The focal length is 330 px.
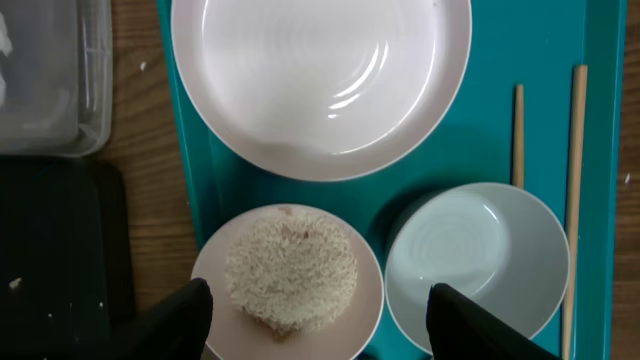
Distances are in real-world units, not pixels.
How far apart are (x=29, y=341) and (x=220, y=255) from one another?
170 millimetres

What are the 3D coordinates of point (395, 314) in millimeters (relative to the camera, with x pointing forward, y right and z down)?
(208, 48, 86)

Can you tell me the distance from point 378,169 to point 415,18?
0.106 meters

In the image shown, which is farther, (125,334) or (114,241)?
(114,241)

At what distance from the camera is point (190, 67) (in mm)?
208

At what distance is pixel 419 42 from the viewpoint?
0.222 m

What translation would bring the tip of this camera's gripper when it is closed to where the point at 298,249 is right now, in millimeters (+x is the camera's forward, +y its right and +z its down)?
(135, -15, 15)

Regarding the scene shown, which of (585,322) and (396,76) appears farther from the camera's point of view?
(585,322)

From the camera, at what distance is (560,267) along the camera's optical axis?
0.692ft

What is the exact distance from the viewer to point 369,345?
261 mm

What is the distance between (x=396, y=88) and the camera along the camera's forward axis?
22.7 centimetres

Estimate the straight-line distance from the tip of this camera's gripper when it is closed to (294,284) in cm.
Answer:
14.3

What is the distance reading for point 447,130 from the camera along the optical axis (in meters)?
0.238

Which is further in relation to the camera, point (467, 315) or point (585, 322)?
point (585, 322)

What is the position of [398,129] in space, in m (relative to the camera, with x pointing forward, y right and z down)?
(0.230, 0.055, -0.036)

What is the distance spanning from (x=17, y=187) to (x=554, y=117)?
39.2 cm

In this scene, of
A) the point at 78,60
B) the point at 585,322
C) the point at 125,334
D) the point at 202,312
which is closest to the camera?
the point at 125,334

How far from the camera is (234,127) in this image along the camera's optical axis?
0.721 ft

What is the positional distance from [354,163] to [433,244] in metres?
0.089

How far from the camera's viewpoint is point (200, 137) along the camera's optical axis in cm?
22.7

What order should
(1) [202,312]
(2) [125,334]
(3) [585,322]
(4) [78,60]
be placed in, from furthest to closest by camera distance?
1. (3) [585,322]
2. (4) [78,60]
3. (1) [202,312]
4. (2) [125,334]

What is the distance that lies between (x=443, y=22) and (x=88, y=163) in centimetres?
26.3

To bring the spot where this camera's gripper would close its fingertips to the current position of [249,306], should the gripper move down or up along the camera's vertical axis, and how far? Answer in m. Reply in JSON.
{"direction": "down", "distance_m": 0.057}

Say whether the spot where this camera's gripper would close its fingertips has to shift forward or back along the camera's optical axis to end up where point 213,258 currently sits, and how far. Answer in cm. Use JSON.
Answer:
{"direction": "forward", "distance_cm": 11.8}

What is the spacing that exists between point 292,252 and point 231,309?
6.0 cm

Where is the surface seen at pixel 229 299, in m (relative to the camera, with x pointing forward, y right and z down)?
(0.233, -0.066, 0.085)

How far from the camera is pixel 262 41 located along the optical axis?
0.715ft
